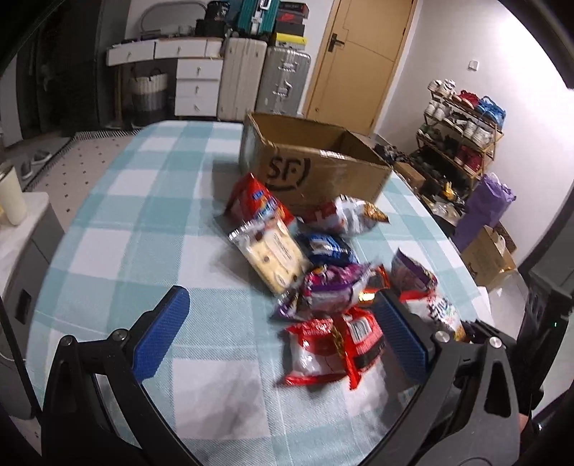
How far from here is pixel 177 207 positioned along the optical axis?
0.285 metres

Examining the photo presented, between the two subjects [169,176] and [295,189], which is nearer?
[295,189]

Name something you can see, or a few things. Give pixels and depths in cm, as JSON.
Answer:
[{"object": "checked tablecloth", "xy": [125, 222], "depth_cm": 24.1}, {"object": "cardboard box", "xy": [316, 168], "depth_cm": 26.7}, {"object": "purple bag", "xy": [330, 290], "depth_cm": 17.2}, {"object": "red packet", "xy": [333, 344], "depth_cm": 17.0}]

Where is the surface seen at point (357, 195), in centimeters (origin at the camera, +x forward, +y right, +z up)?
(31.4, 11.4, 4.3)

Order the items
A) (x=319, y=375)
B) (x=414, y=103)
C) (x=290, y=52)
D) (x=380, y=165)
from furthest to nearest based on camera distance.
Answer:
(x=414, y=103), (x=290, y=52), (x=380, y=165), (x=319, y=375)

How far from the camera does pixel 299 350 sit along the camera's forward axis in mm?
167

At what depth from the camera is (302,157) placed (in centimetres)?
25.3

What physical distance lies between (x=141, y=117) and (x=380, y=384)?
6.662ft

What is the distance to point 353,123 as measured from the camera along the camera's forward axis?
2.341 metres

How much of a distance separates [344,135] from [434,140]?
60.96 inches

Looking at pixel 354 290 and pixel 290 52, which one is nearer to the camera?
pixel 354 290

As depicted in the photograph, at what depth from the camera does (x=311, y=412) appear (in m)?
0.140

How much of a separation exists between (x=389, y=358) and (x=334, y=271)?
0.124m

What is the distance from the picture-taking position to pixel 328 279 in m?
0.198

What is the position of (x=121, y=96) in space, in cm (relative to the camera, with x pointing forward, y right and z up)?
(129.1, -139.5, 112.0)

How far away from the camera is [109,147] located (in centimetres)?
115.0

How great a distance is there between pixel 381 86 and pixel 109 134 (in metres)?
2.805

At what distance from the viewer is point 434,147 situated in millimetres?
1357
